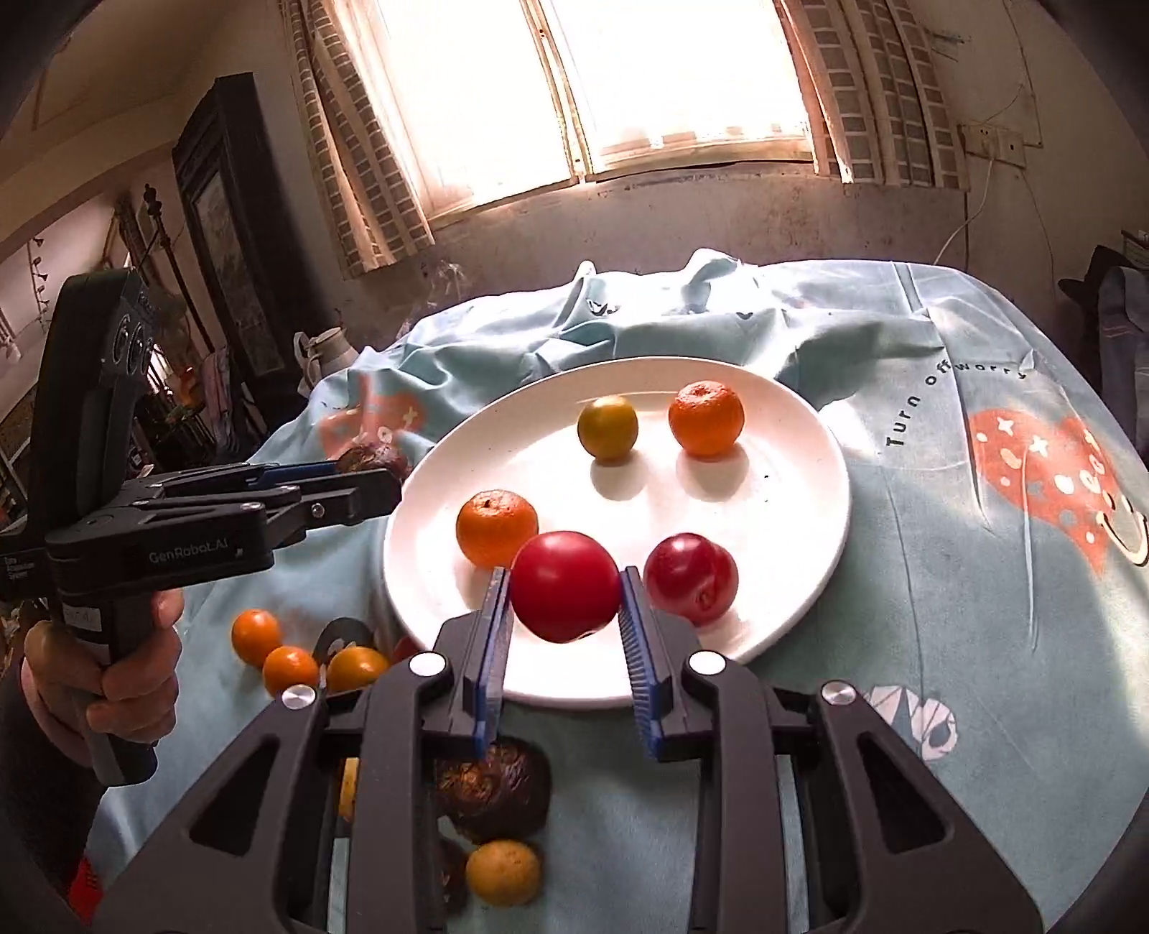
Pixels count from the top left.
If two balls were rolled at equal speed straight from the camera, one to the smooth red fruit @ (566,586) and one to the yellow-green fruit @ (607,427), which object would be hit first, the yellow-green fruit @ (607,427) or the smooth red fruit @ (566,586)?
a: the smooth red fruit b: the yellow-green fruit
a
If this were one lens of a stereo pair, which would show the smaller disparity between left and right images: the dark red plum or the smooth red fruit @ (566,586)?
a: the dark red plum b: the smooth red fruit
a
